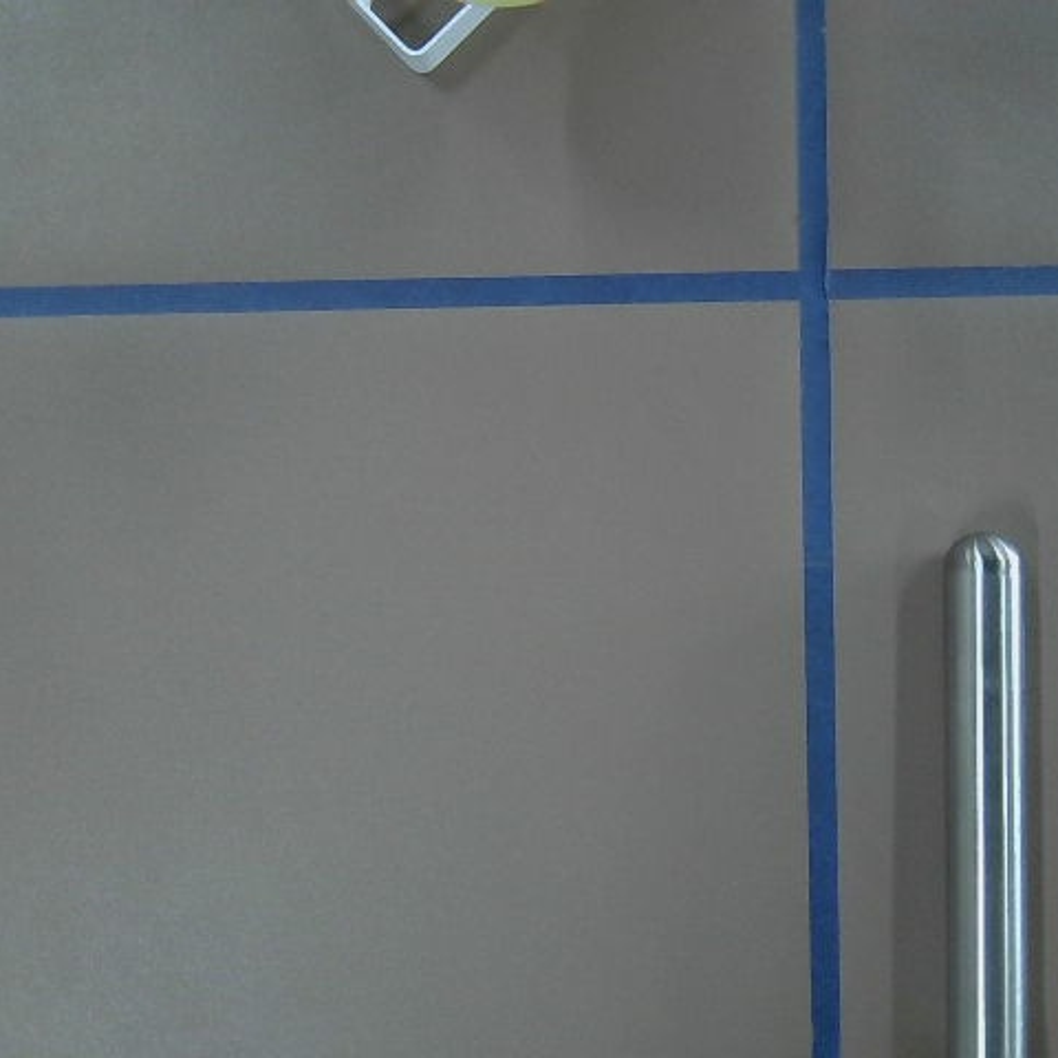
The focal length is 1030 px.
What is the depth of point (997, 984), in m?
0.340
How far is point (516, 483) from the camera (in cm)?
34.2
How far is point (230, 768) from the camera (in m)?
0.344
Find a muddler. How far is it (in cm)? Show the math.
Position in the image: (988, 796)
Edges: (949, 796), (1028, 795)
Size in the image = √((1028 − 949)² + (796 − 795)²) = 79 px
True size ≈ 2.7 cm
Distance = focal length × true size / size in the image = 1030 × 2.7 / 79 = 35.2 cm
